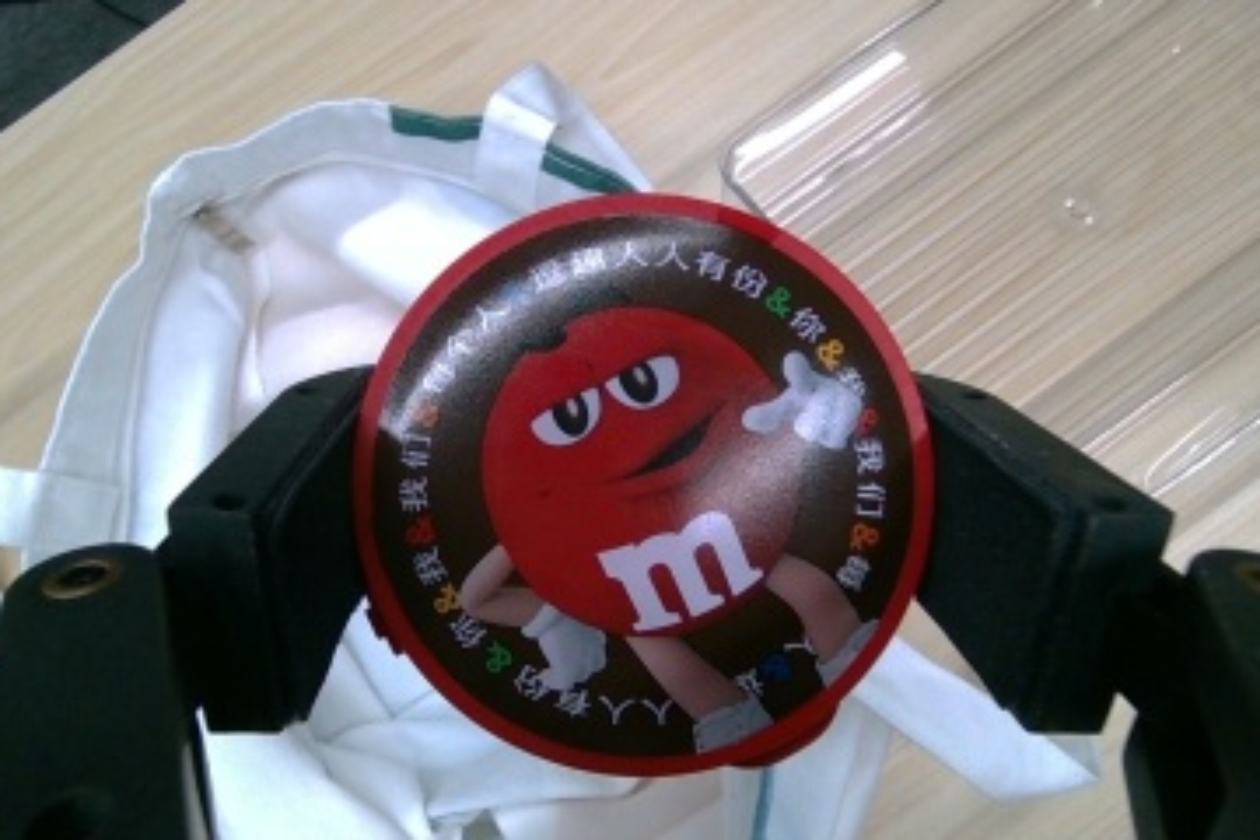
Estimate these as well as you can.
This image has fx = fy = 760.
A crop window starts centred on the image; to move it farther from the cloth bag at 309,218, should it slide right or left?
1. right
2. left

1.

Does dragging the cloth bag at 309,218 rightward take it away from the middle of the image?
1. yes
2. no

2.

